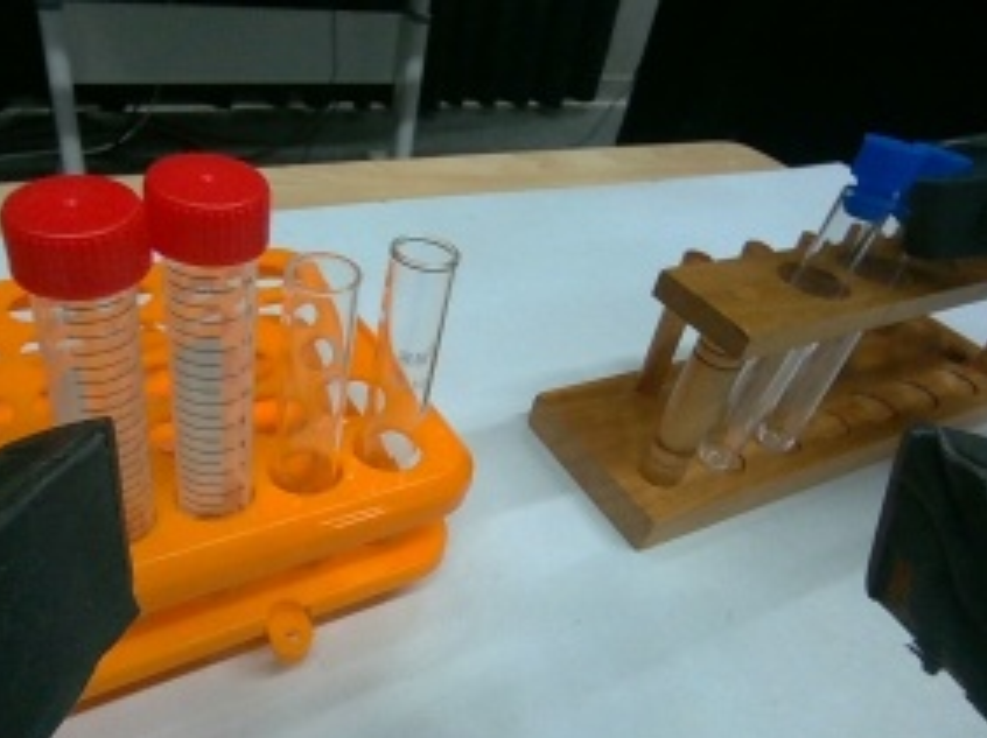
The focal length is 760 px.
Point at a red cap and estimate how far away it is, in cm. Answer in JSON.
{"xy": [75, 229], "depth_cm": 11.1}
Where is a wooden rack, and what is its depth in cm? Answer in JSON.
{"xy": [621, 428], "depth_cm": 27.1}
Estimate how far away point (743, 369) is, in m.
0.24
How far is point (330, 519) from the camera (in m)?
0.18
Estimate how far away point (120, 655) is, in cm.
17.0
